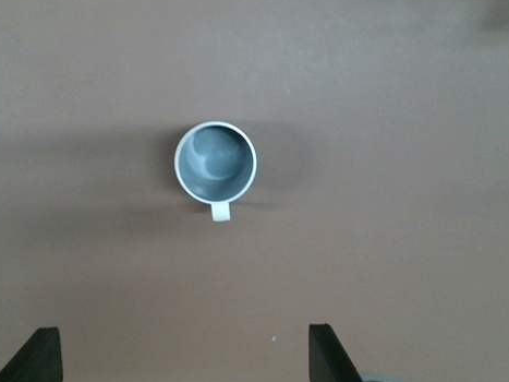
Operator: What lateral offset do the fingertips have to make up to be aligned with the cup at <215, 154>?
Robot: right by 0.6 inches
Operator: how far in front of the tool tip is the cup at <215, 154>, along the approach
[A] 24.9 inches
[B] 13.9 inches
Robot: [B] 13.9 inches
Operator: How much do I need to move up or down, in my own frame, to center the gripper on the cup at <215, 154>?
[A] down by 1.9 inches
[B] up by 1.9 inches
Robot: [B] up by 1.9 inches
